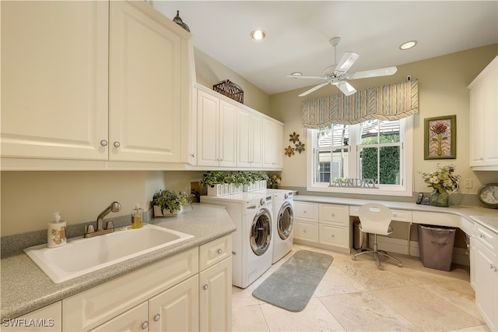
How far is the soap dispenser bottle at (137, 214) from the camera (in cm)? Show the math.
Edges: (137, 203), (137, 228)
Physical size ≈ 18.3 cm
Size in the image = 228 - 203 = 25 px
Focal length ≈ 200 px
Distance = focal length * physical size / size in the image = 200 * 18.3 / 25 = 146.4 cm
